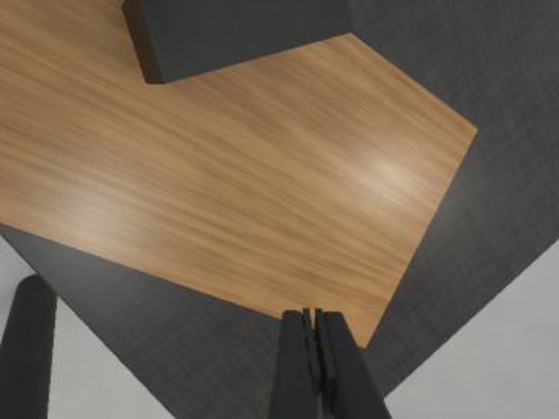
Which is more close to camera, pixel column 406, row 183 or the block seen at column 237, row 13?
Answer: The block seen at column 237, row 13.
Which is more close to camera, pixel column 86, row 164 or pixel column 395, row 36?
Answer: Pixel column 86, row 164.
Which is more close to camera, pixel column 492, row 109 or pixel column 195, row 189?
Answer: Pixel column 195, row 189.
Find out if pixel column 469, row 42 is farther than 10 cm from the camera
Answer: Yep.
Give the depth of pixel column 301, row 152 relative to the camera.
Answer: 32 cm.
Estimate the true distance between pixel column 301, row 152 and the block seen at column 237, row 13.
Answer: 12 cm.
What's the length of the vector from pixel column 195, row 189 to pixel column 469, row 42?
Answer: 25 cm.
